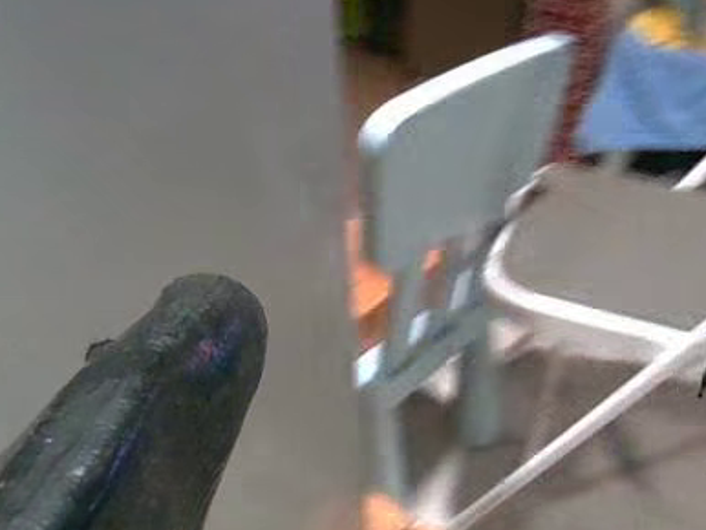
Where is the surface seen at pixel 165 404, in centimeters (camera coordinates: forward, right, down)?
(7.5, -1.9, 1.4)

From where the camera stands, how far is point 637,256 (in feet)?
2.818

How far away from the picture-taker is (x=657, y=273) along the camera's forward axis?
83.3 cm

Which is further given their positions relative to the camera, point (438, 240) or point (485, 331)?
point (485, 331)

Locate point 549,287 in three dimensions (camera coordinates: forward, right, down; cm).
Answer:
(81.4, 22.0, 2.6)

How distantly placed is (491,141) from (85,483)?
785 millimetres

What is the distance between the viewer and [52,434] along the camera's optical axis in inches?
2.62

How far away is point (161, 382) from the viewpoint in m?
0.075

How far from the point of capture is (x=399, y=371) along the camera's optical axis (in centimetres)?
90.4

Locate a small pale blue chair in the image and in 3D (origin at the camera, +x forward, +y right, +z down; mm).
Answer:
(445, 220), at (811, 102, -48)

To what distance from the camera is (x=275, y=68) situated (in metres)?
0.451

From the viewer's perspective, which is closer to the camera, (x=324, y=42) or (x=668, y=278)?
(x=324, y=42)

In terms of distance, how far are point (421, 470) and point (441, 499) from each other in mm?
63

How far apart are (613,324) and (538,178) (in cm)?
32.1

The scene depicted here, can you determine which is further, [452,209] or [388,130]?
[452,209]

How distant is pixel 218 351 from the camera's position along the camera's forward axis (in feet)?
0.276

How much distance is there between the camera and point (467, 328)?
978mm

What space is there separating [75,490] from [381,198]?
24.96 inches
